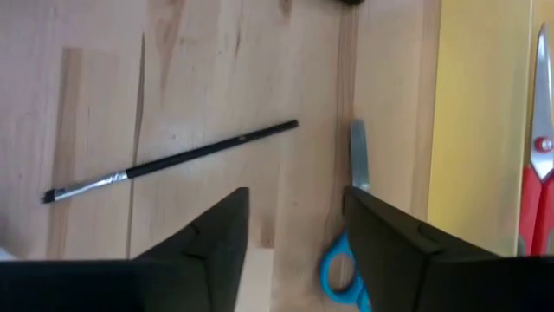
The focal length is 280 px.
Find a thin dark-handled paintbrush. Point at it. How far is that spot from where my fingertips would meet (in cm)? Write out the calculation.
Where the fingertips would meet: pixel (303, 203), depth ~ 10.9 cm
Thin dark-handled paintbrush: pixel (54, 194), depth ~ 15.9 cm
Forward = object depth - fingertip depth = 15.9 - 10.9 = 5.0 cm
Right of the fingertips ~ -13.6 cm
Down from the fingertips ~ 0.4 cm
Distance = sqrt(forward**2 + right**2 + down**2) = sqrt(5.0**2 + (-13.6)**2 + 0.4**2) = 14.5 cm
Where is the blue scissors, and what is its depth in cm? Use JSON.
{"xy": [352, 295], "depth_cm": 17.7}
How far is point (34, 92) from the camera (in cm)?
15.9
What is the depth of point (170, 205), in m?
0.167
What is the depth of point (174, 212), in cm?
16.7
